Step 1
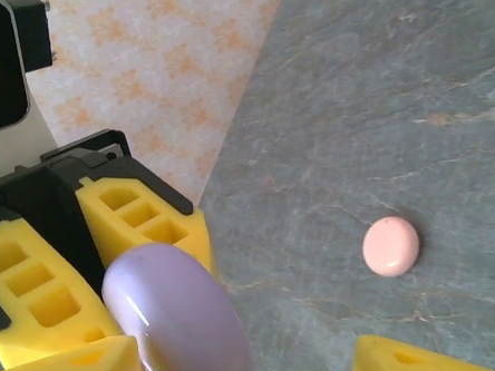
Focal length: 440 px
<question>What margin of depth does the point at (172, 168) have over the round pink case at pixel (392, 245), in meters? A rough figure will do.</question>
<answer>0.43</answer>
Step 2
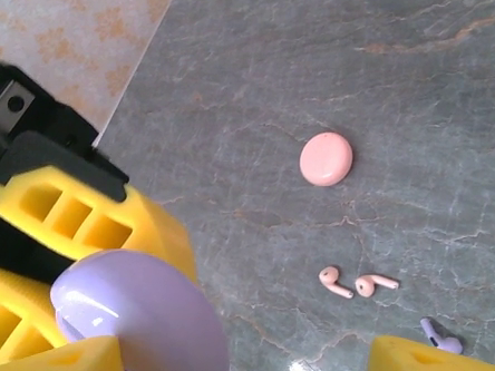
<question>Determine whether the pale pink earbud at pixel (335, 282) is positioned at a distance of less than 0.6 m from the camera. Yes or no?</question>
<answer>yes</answer>
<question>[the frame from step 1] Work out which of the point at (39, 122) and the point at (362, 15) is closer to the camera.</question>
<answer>point at (39, 122)</answer>
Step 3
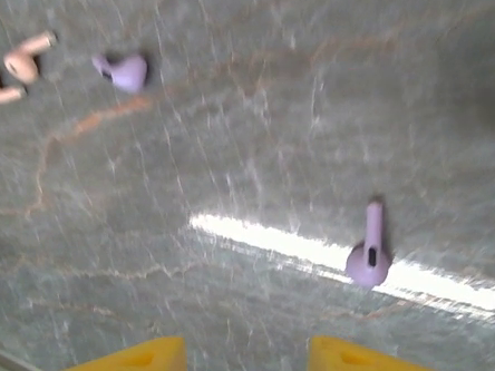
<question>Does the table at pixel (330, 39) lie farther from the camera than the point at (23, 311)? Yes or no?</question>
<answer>no</answer>
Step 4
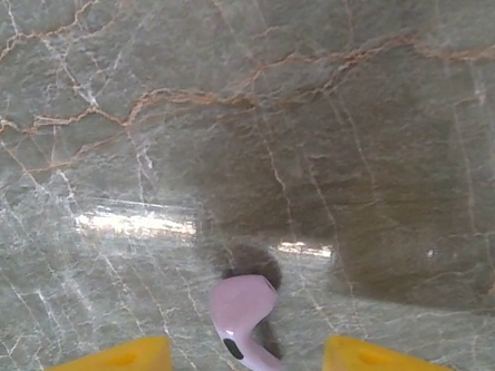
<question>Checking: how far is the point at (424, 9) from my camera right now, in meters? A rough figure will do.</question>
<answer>0.08</answer>
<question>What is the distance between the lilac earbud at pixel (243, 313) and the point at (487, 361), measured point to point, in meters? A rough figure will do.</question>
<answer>0.06</answer>
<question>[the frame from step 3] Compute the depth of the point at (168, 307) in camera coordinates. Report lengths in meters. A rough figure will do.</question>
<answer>0.23</answer>
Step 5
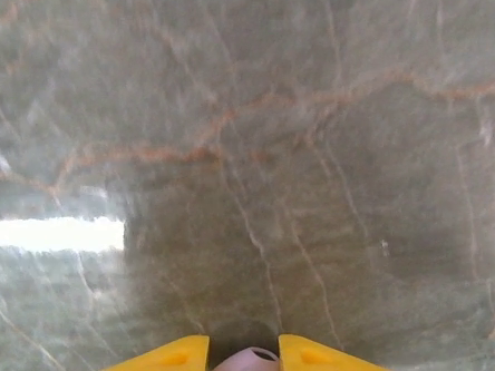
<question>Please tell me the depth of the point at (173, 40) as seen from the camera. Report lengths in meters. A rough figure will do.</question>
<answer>0.07</answer>
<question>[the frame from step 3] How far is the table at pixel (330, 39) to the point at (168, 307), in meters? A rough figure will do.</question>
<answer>0.15</answer>
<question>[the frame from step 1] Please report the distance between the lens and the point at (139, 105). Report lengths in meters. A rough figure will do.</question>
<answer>0.72</answer>
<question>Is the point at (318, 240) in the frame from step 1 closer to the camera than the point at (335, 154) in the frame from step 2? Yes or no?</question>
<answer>no</answer>
